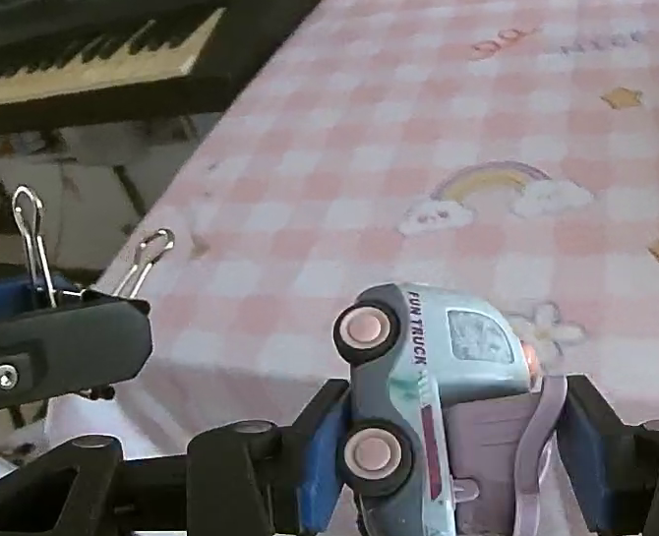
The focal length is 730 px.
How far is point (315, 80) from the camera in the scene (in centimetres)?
55.4

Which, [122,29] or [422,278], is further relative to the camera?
[122,29]

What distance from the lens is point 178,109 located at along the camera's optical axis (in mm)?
641

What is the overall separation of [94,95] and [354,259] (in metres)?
0.41

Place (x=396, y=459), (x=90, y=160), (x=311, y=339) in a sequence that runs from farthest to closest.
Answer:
1. (x=90, y=160)
2. (x=311, y=339)
3. (x=396, y=459)

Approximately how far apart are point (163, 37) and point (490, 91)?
36.1 cm

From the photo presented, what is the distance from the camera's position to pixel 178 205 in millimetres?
477

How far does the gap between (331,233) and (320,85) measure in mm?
184

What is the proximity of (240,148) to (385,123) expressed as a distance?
105mm

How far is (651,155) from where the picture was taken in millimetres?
372

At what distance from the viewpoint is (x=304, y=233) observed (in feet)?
1.35

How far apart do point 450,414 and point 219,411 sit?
27.3 cm

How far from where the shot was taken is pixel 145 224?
18.61 inches

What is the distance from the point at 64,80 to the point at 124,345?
0.62m

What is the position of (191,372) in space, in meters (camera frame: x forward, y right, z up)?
(0.369, -0.071, -0.053)

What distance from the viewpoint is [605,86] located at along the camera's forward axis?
436mm

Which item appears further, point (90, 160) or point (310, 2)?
point (90, 160)

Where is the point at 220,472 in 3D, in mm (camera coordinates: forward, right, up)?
(87, -14, -25)

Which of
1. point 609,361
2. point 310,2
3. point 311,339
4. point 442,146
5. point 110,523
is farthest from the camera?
point 310,2

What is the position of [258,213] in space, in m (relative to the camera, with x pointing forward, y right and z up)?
(0.442, -0.043, 0.032)

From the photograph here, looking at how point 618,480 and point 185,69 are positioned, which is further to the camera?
point 185,69

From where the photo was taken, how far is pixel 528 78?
18.44 inches

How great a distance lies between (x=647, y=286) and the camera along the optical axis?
1.011ft
